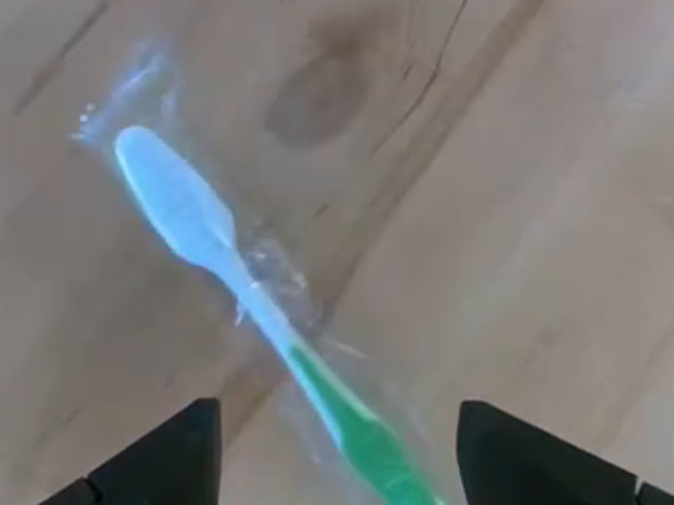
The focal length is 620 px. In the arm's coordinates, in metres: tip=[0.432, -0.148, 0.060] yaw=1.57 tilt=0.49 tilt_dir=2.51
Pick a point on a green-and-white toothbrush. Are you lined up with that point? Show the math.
Green-and-white toothbrush: at (306, 384)
Where the gripper would land: (277, 411)
Error right in the picture: about 0.007 m
Error up in the picture: about 0.007 m
Picture right, in the arm's axes = (cos(yaw), sin(yaw)) = (cos(1.57), sin(1.57)) = (0.001, 1.000)
Picture up, in the arm's axes = (-sin(yaw), cos(yaw)) = (-1.000, 0.001)
Move = error right * picture right + error up * picture up = 0.007 * (0.001, 1.000) + 0.007 * (-1.000, 0.001) = (-0.007, 0.007) m
Target = tip + move = (0.432, -0.148) + (-0.007, 0.007) = (0.425, -0.141) m
Length of the move = sqrt((-0.007)^2 + 0.007^2) = 0.010 m
Lined up (within 0.02 m)? 0.010 < 0.02, so yes
